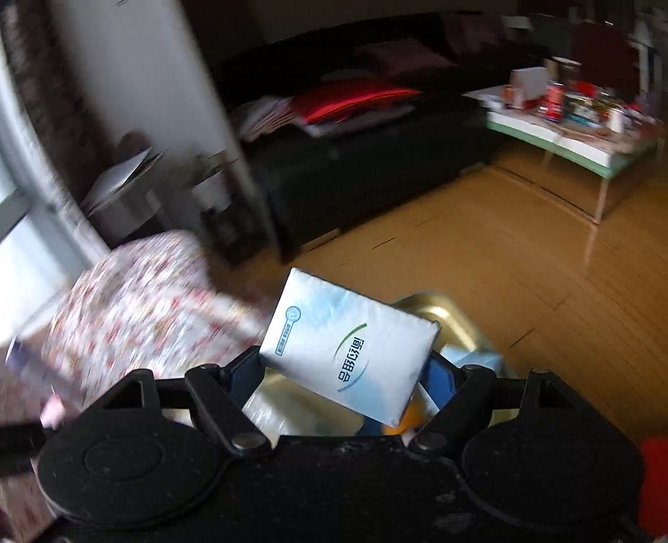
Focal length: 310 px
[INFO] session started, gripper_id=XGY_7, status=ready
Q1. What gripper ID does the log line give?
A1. XGY_7

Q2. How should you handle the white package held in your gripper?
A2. Hold it with gentle, even pressure on its sides so that it isn't crushed.

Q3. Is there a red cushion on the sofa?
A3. Yes, a red cushion is lying on the sofa.

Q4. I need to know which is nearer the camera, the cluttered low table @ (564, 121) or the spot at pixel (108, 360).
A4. spot at pixel (108, 360)

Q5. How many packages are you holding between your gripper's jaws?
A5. Just one

